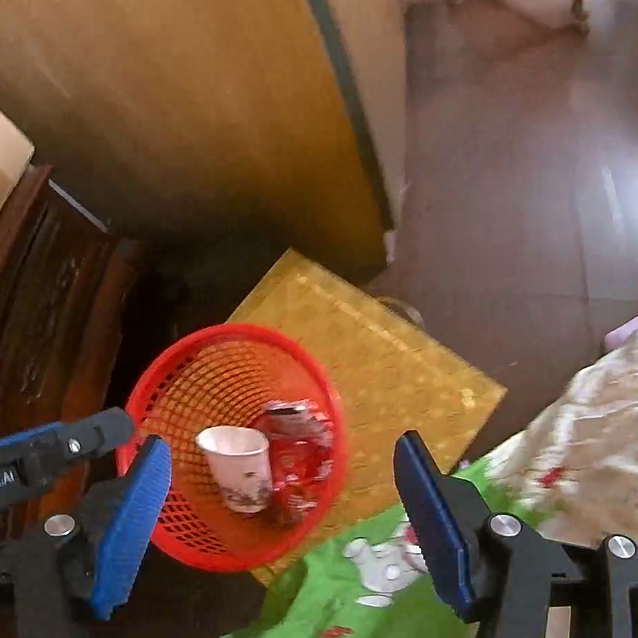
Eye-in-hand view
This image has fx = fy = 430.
Q: Does a rightward nudge carry the dark carved wooden cabinet seen at <40, 306> toward the centre or away from the centre of the image?
A: Toward the centre
Q: After a pan to centre the dark carved wooden cabinet seen at <40, 306> that goes twice as far as needed, on which side of centre does the dark carved wooden cabinet seen at <40, 306> end up, right or left?
A: Right
